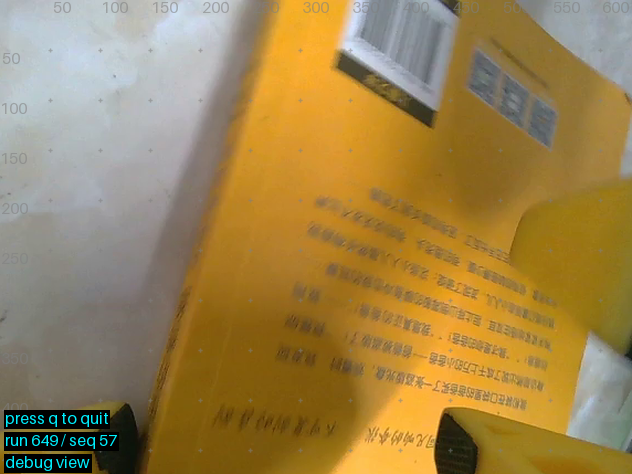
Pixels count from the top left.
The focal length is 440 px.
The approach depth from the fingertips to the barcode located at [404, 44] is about 6 centimeters.
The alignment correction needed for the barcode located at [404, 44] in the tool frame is 3 centimeters to the right and 8 centimeters up.
